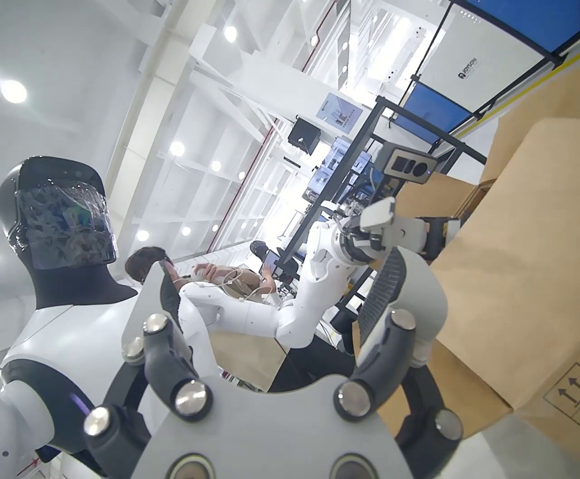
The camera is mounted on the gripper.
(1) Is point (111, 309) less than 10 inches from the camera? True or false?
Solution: false
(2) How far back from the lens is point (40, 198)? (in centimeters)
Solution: 33.3 centimeters
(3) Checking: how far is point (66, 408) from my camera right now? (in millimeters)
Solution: 246 millimeters
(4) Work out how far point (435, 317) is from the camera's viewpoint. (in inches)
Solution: 2.9 inches
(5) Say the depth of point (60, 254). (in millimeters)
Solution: 351 millimeters
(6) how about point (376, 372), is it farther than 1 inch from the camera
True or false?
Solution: true
